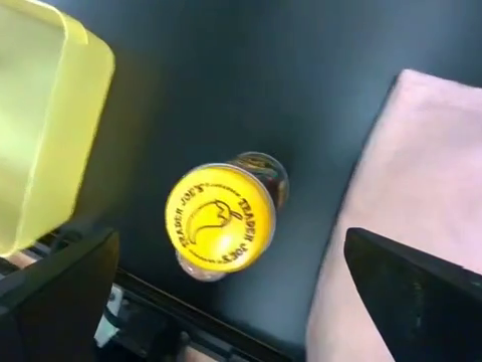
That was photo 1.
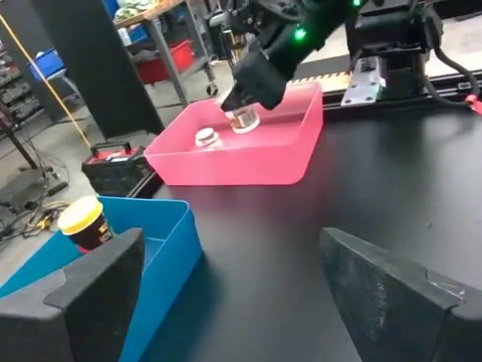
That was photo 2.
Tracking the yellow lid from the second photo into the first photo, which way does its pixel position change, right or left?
right
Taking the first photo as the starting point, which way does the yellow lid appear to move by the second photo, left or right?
left
